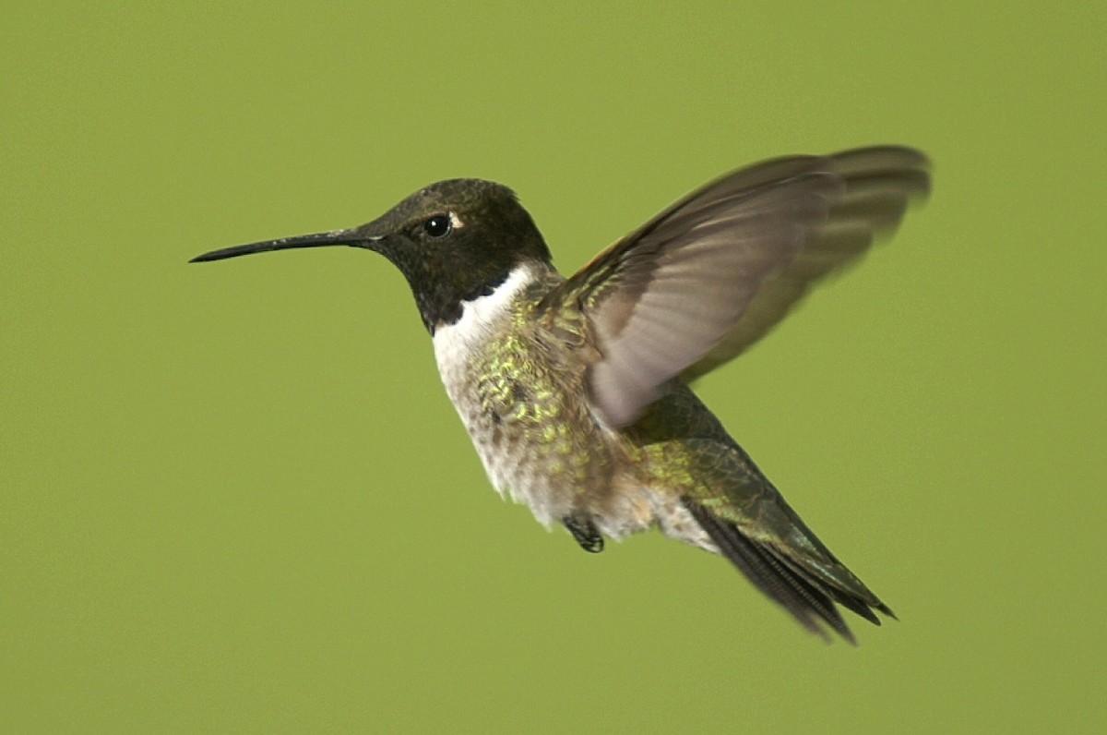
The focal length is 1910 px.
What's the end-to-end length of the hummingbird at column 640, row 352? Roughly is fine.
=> About 3 inches
